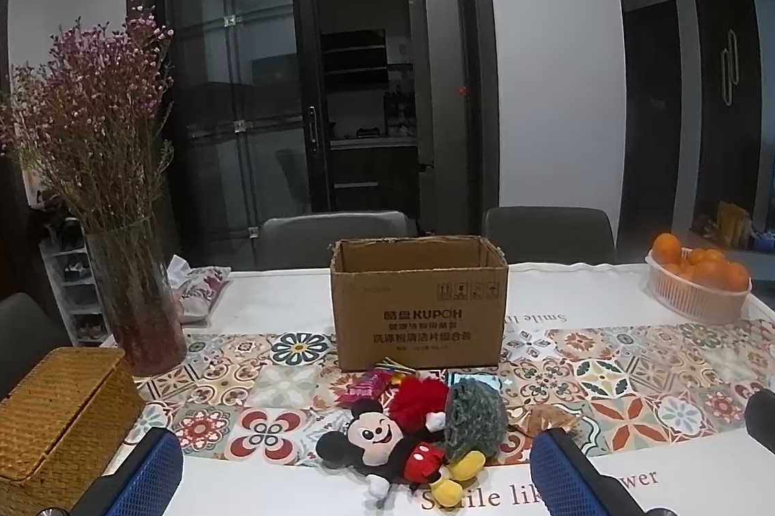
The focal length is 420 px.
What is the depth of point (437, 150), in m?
1.79
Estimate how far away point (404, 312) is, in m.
0.55
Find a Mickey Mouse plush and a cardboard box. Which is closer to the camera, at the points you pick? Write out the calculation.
Mickey Mouse plush: pixel (388, 446), depth ≈ 41.2 cm
Cardboard box: pixel (420, 300), depth ≈ 53.7 cm
Depths: 41.2 < 53.7
Answer: Mickey Mouse plush
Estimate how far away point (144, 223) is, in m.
0.55
